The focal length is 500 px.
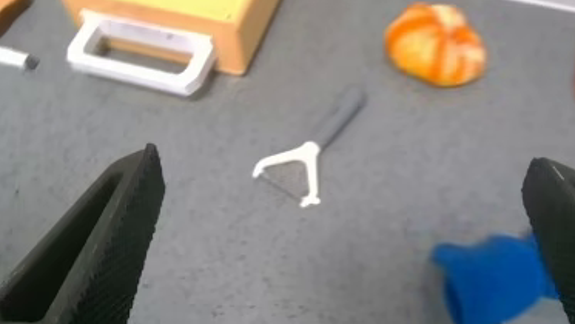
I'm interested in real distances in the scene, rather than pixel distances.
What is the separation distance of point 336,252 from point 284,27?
0.926 ft

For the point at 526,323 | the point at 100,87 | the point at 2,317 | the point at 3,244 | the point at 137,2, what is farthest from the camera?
the point at 100,87

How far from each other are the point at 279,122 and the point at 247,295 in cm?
18.2

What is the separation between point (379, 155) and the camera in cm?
49.4

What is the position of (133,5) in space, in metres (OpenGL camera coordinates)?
(-0.151, 0.154, -0.508)

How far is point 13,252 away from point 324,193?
292 millimetres

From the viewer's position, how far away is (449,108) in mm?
519

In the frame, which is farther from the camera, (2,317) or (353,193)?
(353,193)

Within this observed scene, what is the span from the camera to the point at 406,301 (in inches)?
16.41

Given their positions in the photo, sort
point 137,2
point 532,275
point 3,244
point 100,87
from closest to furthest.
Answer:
1. point 532,275
2. point 3,244
3. point 137,2
4. point 100,87

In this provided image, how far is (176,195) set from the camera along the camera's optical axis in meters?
0.483

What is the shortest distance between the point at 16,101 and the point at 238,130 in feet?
0.814

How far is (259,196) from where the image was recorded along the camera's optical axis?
1.564 feet

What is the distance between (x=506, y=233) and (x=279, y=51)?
30.7 centimetres

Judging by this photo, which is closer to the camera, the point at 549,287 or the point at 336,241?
the point at 549,287

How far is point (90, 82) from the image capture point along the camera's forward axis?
561mm

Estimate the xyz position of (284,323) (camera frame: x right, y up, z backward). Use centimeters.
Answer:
(-0.2, -13.5, -41.3)

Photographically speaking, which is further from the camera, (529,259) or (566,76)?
(566,76)

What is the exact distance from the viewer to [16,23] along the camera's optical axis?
2.017 ft

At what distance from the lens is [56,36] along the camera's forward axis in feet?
1.970

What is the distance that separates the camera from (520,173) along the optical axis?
476 millimetres

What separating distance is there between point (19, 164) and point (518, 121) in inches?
20.01

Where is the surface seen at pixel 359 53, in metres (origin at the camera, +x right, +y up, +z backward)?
(0.082, 0.120, -0.564)
